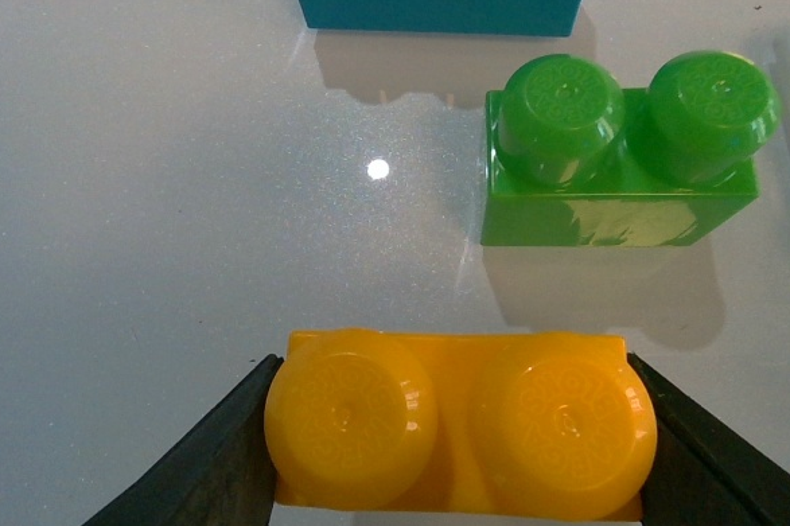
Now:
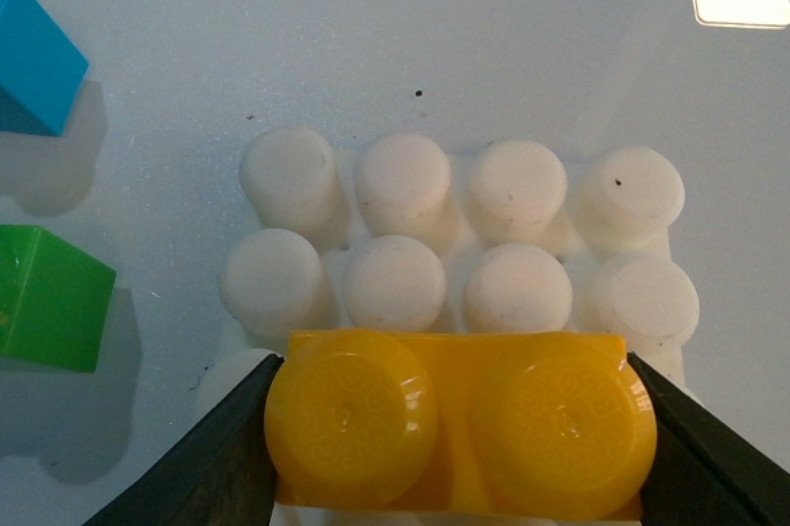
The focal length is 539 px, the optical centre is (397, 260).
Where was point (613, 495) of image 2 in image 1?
on the gripper
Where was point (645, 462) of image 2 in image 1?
on the gripper
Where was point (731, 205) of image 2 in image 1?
out of view
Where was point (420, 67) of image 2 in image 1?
out of view
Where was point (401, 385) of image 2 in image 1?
moved
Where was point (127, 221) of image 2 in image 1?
hidden
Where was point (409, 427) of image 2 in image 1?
moved
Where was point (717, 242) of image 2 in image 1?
out of view
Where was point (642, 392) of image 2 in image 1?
on the gripper
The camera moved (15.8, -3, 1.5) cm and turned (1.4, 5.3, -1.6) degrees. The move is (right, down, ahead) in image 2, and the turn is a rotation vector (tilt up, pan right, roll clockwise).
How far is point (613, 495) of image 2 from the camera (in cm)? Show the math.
In image 1: it moves with the camera, so can't triangulate
Depth by eye ≈ 7.3 cm
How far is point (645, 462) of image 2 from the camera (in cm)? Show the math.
In image 1: it moves with the camera, so can't triangulate
Depth by eye ≈ 7.5 cm
